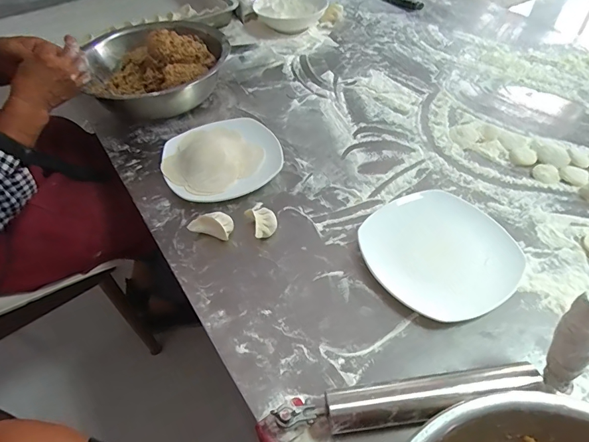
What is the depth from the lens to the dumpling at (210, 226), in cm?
53.9
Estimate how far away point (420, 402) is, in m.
0.358
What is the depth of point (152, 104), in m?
0.705
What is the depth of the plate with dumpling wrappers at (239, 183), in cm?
62.6
